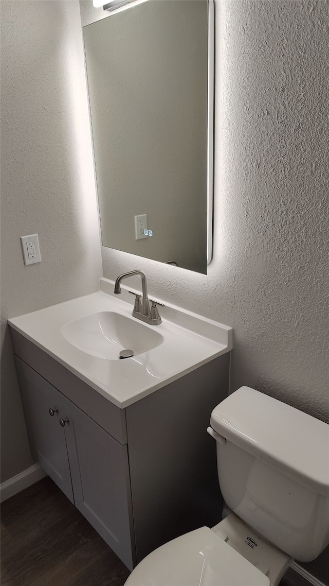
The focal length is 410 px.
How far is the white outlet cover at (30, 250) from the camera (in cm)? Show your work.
Edges: (28, 235), (33, 264)
True size ≈ 12.1 cm
Size in the image = sqrt((33 - 28)^2 + (264 - 235)^2) = 29 px
Distance = focal length * true size / size in the image = 410 * 12.1 / 29 = 171.1 cm
